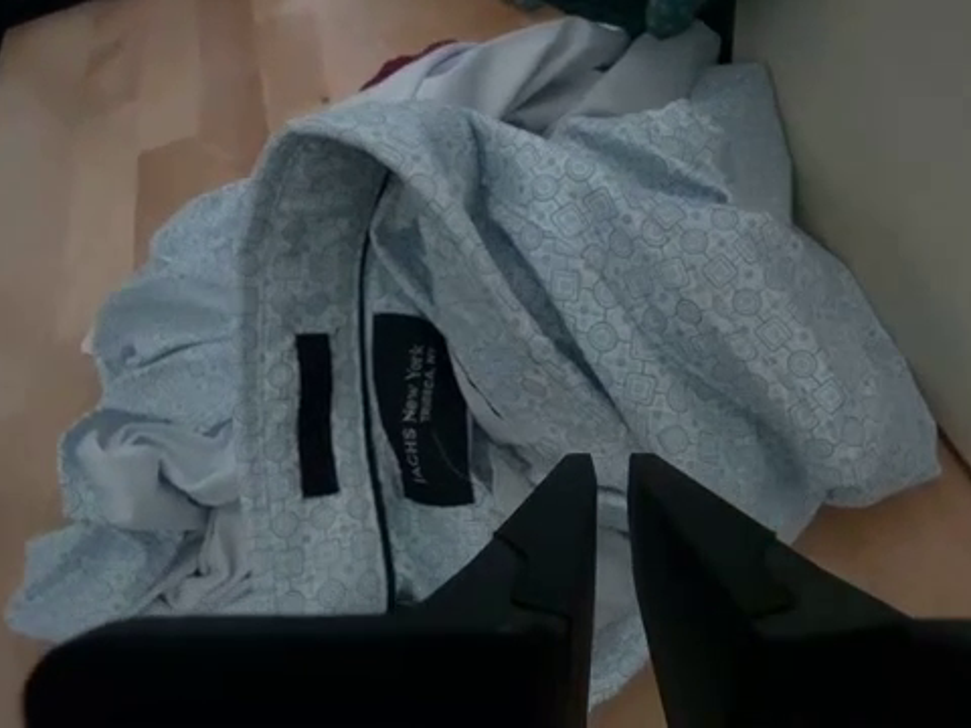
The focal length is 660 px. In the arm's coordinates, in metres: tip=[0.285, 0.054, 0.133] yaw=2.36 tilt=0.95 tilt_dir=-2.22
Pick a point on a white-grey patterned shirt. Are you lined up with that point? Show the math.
White-grey patterned shirt: pixel (502, 284)
Where the gripper would land if lowered straight down: (651, 641)
Error right in the image ~ -0.026 m
Error up in the image ~ 0.063 m
Image right, in the arm's axes = (cos(yaw), sin(yaw)) = (cos(2.36), sin(2.36)) = (-0.710, 0.704)
Image up, in the arm's axes = (-sin(yaw), cos(yaw)) = (-0.704, -0.710)
Move = error right * image right + error up * image up = -0.026 * (-0.710, 0.704) + 0.063 * (-0.704, -0.710) = (-0.026, -0.063) m
Goal = tip + move = (0.285, 0.054) + (-0.026, -0.063) = (0.259, -0.009) m
Length of the move = sqrt((-0.026)**2 + (-0.063)**2) = 0.068 m
Lined up (within 0.02 m)? 0.068 >= 0.02, so no
